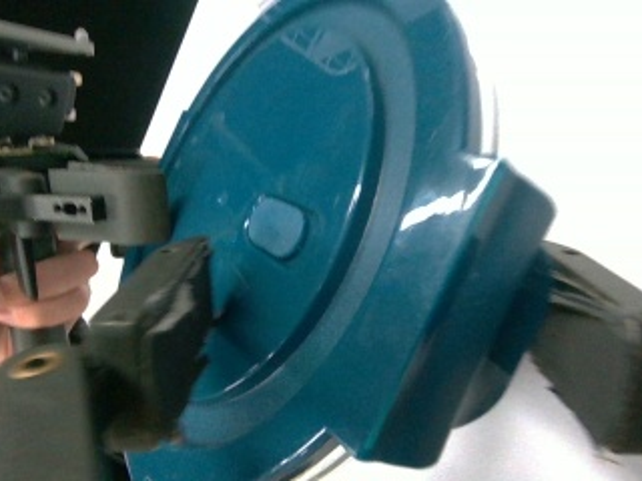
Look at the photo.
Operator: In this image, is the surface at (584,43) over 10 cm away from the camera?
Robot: Yes.
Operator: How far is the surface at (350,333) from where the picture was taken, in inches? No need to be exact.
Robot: 3 in.
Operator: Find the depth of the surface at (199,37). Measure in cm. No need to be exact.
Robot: 43 cm.
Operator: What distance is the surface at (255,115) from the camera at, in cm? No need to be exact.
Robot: 13 cm.
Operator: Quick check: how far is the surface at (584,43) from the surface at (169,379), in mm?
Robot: 152 mm.
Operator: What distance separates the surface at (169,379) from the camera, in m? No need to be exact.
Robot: 0.07 m.
